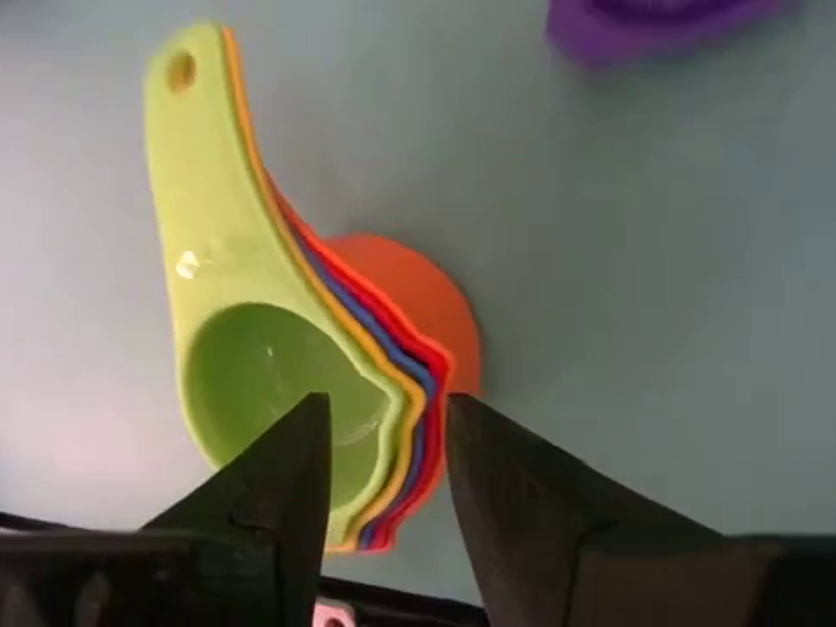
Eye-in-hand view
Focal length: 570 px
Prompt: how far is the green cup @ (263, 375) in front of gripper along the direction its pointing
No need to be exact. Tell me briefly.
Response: 7 cm more.

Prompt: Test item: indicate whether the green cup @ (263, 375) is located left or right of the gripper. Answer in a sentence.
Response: That's left.

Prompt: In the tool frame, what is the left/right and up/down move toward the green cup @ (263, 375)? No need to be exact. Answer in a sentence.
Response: It's 3 cm to the left and 2 cm down in the gripper's frame.

